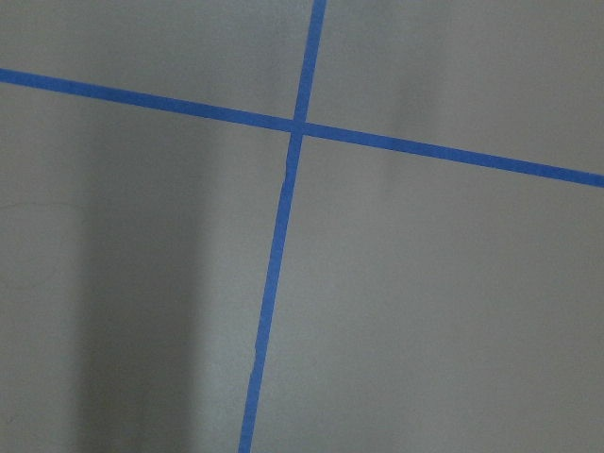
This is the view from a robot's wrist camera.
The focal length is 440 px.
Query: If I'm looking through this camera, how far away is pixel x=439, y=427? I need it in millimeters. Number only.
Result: 373
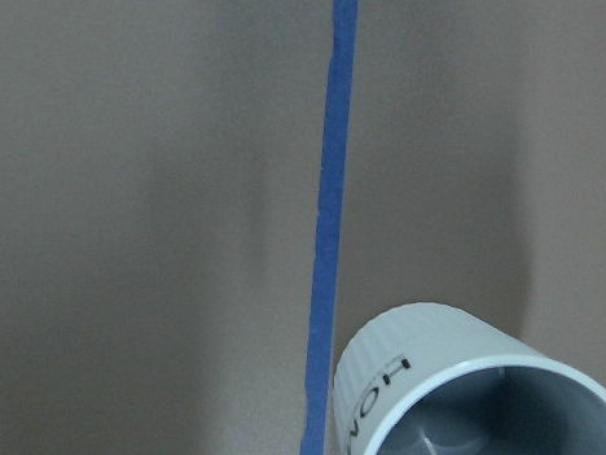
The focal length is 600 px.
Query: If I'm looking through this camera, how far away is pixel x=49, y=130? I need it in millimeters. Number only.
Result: 243
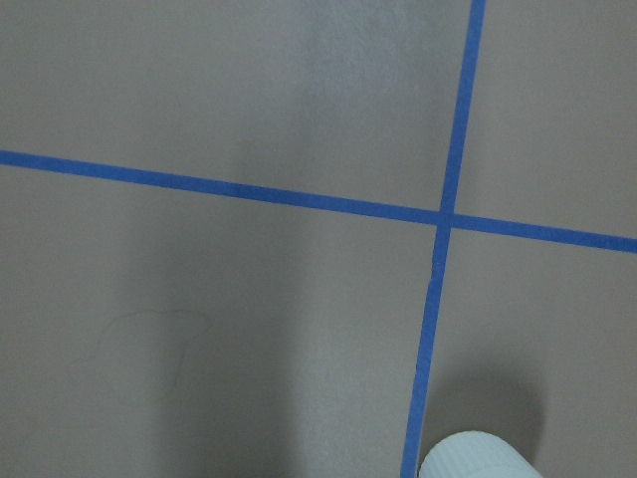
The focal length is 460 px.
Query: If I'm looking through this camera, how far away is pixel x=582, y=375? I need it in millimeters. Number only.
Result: 317
